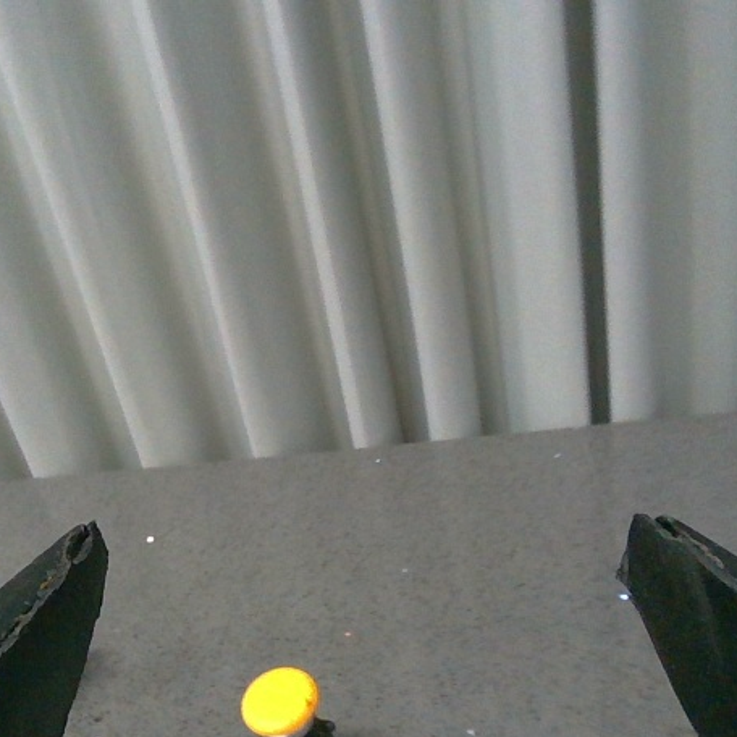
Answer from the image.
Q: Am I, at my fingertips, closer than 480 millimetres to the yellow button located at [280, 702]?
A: Yes
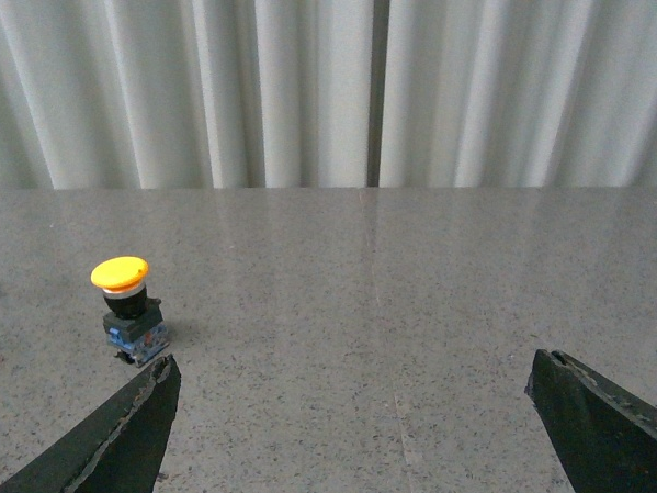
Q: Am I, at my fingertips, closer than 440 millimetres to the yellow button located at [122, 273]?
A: Yes
